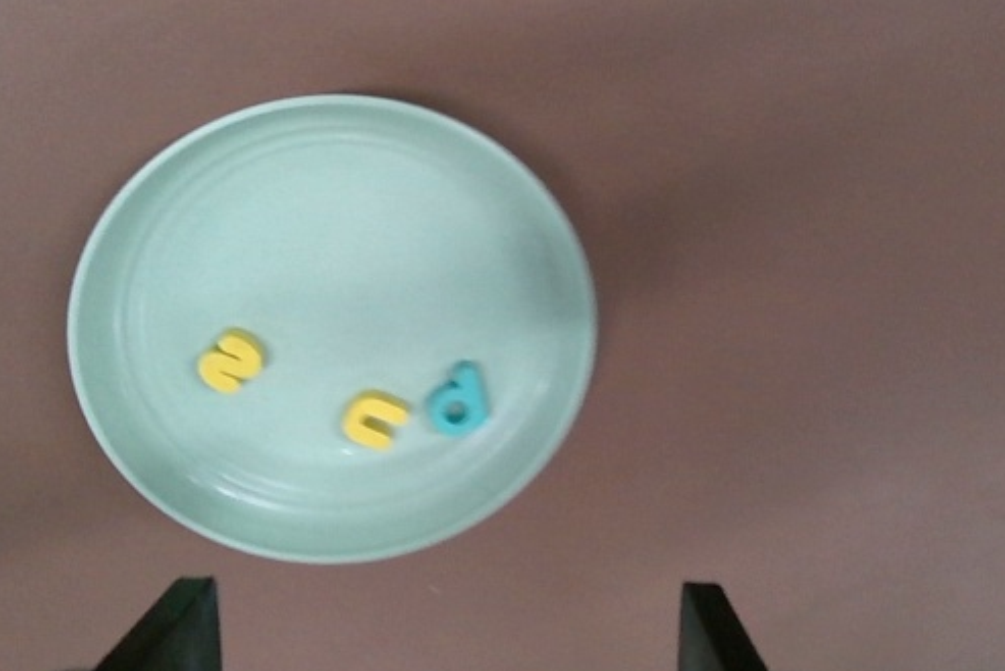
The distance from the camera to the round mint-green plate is 312 mm.
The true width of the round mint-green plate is 198 mm.
